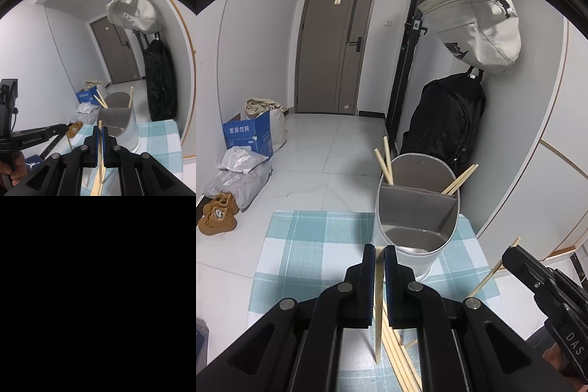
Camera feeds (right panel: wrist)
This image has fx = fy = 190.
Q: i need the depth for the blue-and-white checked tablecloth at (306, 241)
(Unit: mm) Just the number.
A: 304
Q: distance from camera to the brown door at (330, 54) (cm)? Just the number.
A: 169.3
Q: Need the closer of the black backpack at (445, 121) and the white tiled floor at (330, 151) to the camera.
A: black backpack
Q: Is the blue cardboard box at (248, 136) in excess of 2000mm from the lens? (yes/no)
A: no
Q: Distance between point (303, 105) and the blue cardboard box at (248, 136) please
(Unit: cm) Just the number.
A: 146.9
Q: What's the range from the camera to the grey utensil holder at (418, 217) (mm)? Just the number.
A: 264
